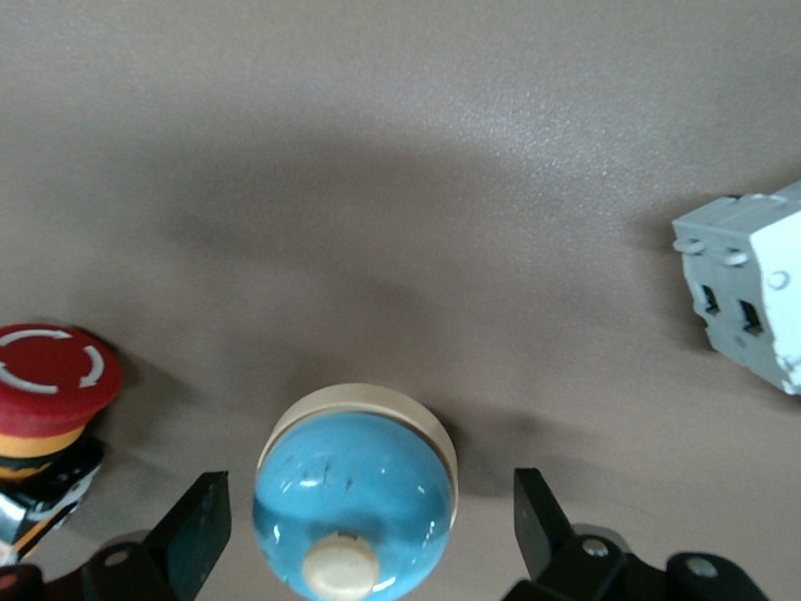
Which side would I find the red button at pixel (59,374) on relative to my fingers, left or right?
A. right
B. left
B
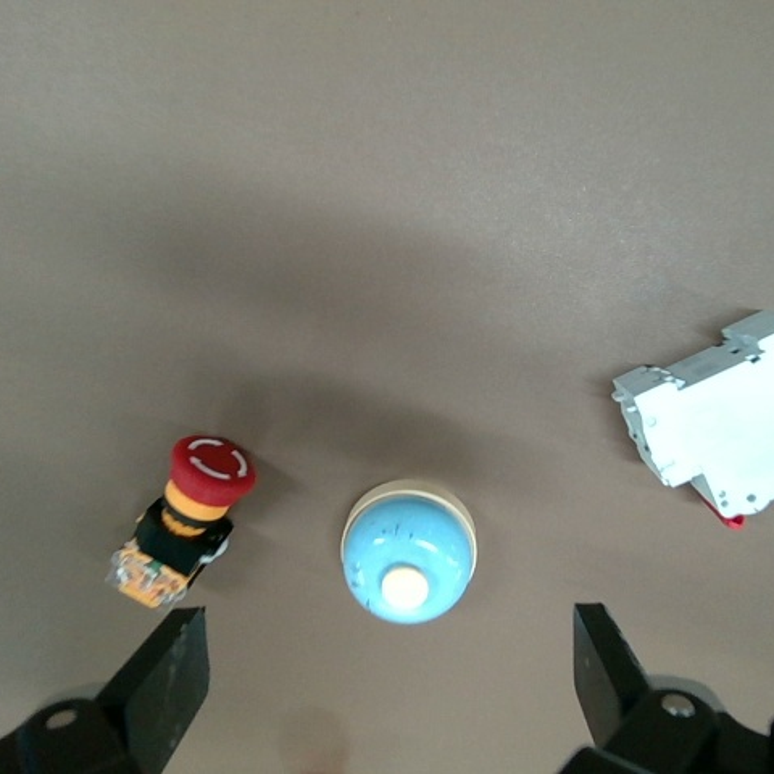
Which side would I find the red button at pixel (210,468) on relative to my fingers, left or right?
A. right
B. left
B
